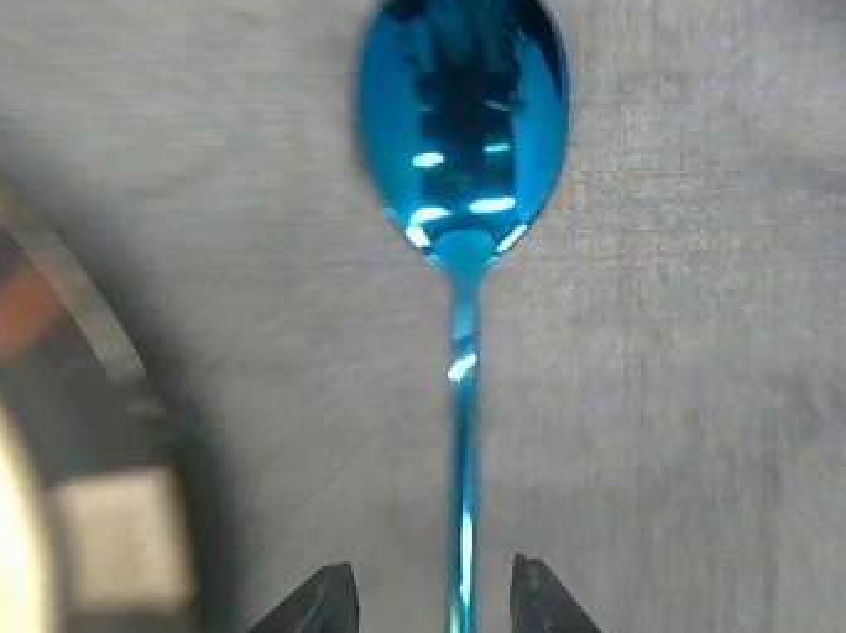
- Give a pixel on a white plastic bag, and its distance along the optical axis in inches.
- No white plastic bag in view.
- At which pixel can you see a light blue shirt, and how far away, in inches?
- Light blue shirt not visible.
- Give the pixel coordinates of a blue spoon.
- (463, 349)
